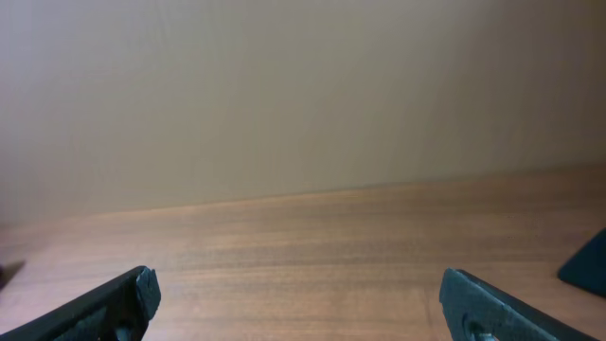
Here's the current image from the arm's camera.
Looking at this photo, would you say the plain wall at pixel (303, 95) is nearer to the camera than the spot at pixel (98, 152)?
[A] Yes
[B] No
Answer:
A
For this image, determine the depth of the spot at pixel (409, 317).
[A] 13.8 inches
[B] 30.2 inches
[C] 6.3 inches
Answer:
A
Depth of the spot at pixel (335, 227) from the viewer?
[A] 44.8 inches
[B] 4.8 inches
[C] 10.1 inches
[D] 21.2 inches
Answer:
D
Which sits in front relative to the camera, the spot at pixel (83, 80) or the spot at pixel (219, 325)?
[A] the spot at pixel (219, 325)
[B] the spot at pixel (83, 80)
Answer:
A
